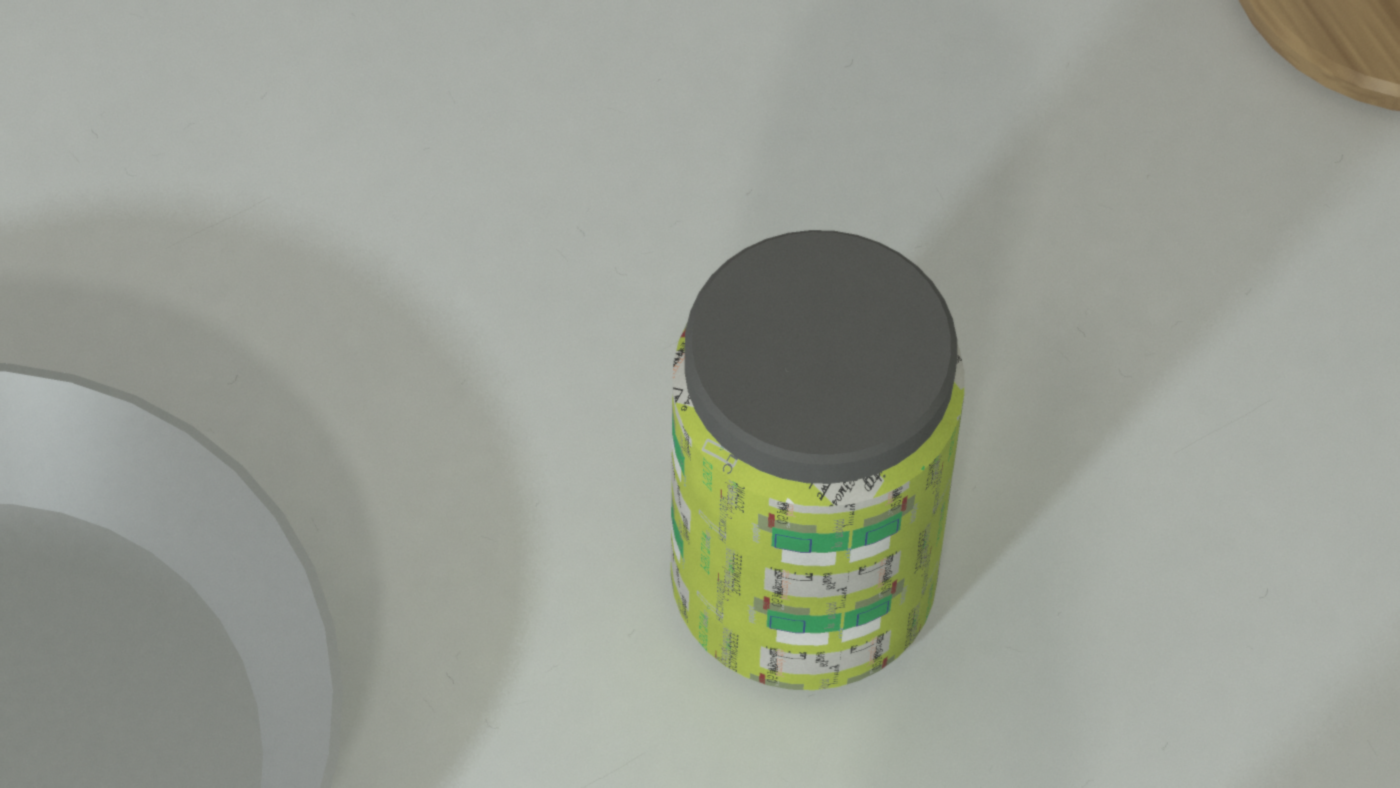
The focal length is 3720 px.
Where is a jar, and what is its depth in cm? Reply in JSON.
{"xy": [812, 458], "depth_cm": 101.5}
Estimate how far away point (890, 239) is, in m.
1.22
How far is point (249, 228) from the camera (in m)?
1.22
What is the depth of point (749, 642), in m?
1.11
